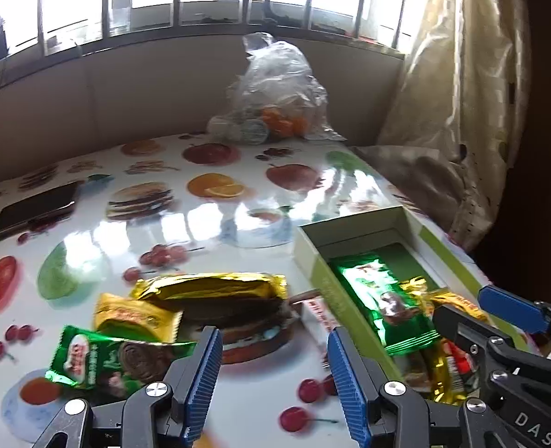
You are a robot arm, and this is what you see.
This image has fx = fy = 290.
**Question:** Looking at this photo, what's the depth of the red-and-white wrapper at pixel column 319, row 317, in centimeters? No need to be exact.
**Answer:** Estimated at 21 centimeters.

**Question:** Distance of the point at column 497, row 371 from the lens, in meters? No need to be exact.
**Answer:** I'd say 0.08 meters.

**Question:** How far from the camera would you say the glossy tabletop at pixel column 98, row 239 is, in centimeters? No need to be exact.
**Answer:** The glossy tabletop at pixel column 98, row 239 sits about 28 centimeters away.

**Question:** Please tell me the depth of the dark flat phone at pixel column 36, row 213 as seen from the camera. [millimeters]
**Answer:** About 297 millimeters from the camera.

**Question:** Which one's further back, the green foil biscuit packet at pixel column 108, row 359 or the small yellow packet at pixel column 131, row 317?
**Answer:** Farther: the small yellow packet

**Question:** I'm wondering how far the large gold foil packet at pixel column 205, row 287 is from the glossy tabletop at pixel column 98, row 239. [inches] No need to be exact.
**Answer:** My estimate is 6 inches.

